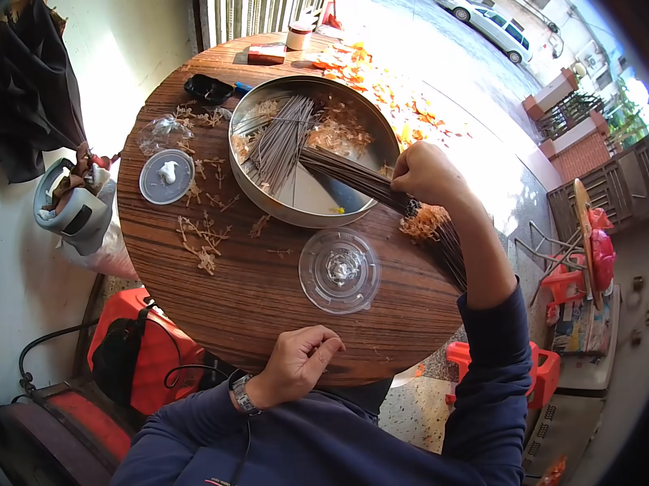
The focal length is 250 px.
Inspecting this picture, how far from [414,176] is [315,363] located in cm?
26.6

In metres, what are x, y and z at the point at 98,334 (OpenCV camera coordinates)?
(-0.598, 0.247, 0.419)

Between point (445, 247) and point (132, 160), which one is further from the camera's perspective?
point (445, 247)

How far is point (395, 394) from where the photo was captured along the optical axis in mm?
1070

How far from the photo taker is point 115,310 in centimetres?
45.9

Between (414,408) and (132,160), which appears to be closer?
(132,160)

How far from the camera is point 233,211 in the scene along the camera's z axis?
0.37 meters

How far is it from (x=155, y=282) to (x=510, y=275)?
0.49 metres

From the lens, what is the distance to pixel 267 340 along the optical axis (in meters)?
0.35

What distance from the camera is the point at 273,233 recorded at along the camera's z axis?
1.258ft

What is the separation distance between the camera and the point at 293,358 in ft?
0.91

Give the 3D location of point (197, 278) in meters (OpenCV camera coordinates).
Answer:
(-0.188, 0.053, 0.333)

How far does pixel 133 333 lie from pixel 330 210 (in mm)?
544

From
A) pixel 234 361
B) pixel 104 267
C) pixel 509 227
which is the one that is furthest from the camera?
pixel 509 227

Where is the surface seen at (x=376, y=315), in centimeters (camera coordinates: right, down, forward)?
(9.1, 12.2, 40.4)

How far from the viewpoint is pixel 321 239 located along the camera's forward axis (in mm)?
403

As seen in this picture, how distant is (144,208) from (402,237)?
1.508ft

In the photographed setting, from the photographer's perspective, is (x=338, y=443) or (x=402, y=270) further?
(x=402, y=270)

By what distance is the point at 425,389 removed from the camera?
3.641ft

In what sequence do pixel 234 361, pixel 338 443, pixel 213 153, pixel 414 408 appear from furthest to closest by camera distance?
pixel 414 408
pixel 213 153
pixel 234 361
pixel 338 443

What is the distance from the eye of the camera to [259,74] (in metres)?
0.45

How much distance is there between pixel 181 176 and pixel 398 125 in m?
0.47

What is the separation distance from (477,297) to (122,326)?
71.5 centimetres
